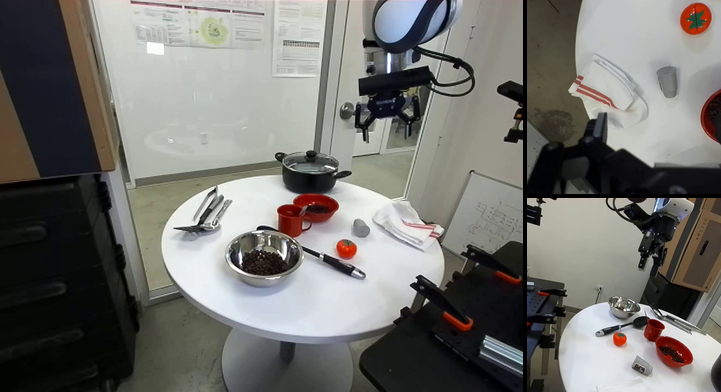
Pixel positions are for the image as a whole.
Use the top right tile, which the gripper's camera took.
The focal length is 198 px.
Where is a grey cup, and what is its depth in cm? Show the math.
Position in the image: (668, 82)
Opposite edges: (666, 66), (668, 98)
Size in pixels = √((668 − 666)² + (98 − 66)²) = 32 px
True size ≈ 7.6 cm
Distance from the camera = focal length × true size ÷ size in pixels = 198 × 7.6 ÷ 32 = 47.0 cm
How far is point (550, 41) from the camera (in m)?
1.376
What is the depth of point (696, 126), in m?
0.544
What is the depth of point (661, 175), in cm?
8.1
